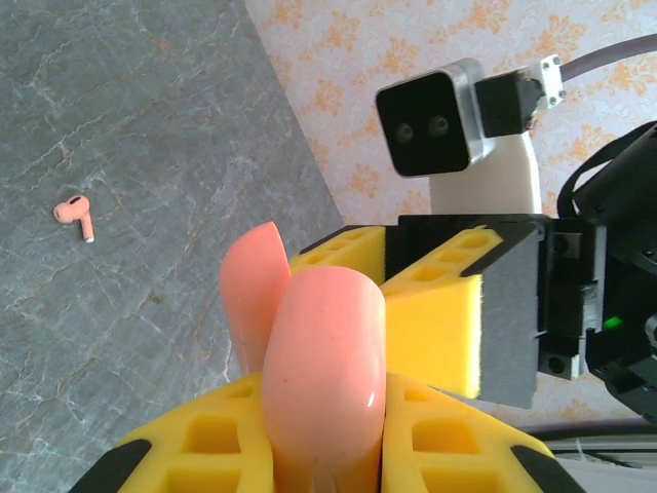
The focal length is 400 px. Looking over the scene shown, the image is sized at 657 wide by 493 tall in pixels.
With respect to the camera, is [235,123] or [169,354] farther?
[235,123]

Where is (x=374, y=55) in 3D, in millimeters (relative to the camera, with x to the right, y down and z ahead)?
(73, -276, 580)

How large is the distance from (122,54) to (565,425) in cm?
82.9

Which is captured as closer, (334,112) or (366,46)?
(366,46)

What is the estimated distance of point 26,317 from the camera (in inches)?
9.47

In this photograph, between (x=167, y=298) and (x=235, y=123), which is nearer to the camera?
(x=167, y=298)

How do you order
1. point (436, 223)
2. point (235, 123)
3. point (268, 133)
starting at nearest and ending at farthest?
point (436, 223)
point (235, 123)
point (268, 133)

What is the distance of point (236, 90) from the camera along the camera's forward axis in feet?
1.60

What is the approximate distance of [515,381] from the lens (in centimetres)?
12.6

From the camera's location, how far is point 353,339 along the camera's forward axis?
6.3cm

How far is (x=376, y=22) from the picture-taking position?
0.56 meters

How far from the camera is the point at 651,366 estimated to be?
0.20 m

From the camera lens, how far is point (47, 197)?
10.64 inches

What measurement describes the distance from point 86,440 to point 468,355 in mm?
251

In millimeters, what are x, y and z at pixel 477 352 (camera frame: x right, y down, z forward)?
(43, 29, 111)

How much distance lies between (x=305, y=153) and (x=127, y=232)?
0.33m

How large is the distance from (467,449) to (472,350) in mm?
49

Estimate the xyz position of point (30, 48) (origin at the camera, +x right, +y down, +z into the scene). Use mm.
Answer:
(-211, -143, 288)

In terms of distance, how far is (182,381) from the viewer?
31.7 cm

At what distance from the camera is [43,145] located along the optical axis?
277 mm

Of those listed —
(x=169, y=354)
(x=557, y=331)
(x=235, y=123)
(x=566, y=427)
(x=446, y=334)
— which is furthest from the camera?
(x=566, y=427)

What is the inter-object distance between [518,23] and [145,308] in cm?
53.8

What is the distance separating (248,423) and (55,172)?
29.0 centimetres
